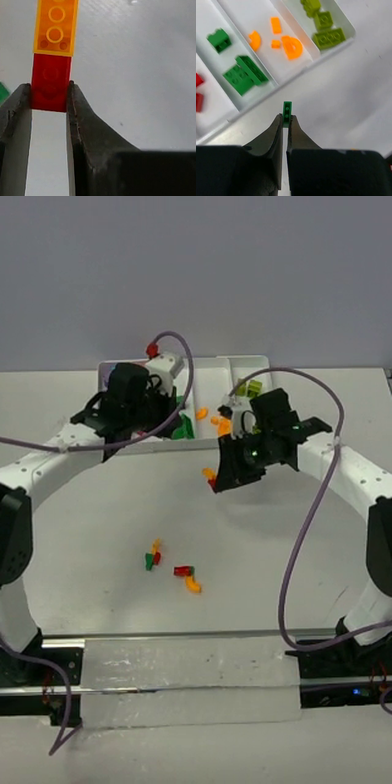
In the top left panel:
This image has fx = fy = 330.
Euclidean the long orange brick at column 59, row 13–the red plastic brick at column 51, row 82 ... 2.9 cm.
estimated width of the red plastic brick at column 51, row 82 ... 1.5 cm.
